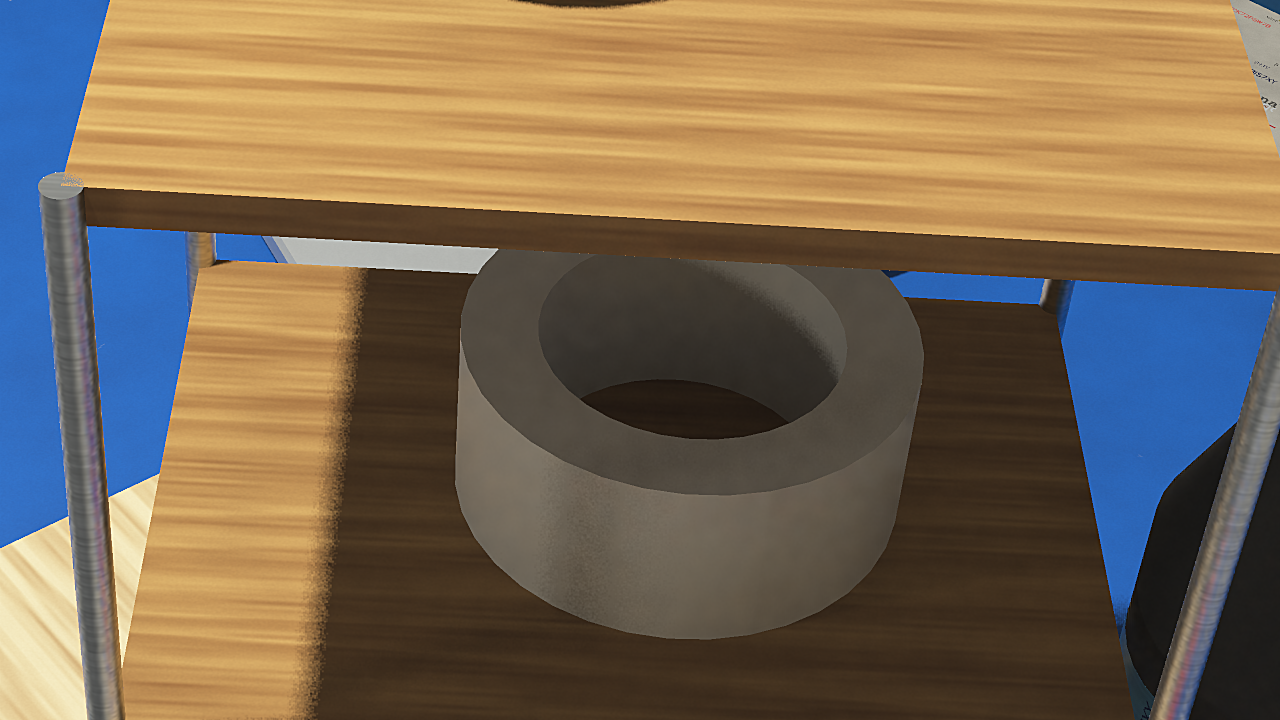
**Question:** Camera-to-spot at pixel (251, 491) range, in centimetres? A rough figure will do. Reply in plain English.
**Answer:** It's 66 cm away.

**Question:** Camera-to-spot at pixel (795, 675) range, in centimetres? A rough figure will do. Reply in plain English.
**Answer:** It's 63 cm away.

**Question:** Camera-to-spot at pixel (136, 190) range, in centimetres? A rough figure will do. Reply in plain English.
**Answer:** It's 50 cm away.

